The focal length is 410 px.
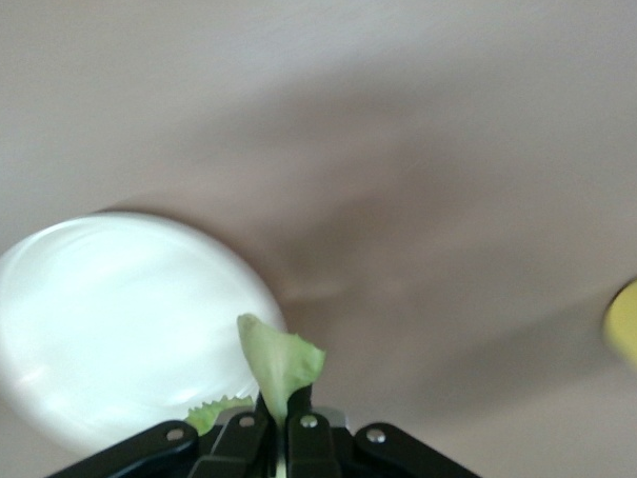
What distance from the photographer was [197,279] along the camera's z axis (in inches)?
10.51

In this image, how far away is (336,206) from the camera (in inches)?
9.99

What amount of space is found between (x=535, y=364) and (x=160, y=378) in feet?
0.906

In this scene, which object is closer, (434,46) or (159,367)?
(434,46)

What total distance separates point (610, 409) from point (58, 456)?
451 millimetres

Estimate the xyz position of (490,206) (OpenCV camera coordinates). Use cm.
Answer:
(10.5, -2.0, 25.0)

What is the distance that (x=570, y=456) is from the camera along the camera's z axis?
326mm

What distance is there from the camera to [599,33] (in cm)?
21.3

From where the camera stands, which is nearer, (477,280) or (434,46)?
(434,46)

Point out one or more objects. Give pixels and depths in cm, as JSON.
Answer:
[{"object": "leaf", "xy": [280, 360], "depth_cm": 13.9}, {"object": "cream plate", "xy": [104, 326], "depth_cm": 28.6}]

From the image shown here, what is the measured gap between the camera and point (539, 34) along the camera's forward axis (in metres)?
0.215

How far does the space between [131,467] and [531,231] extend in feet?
0.809

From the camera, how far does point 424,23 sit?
215mm

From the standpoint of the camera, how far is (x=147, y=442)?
0.105 metres

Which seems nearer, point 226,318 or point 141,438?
point 141,438

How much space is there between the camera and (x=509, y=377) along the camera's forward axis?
298 millimetres

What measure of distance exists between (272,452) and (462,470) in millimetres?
58

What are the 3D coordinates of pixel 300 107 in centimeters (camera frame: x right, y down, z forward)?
(-1.0, -7.5, 23.3)
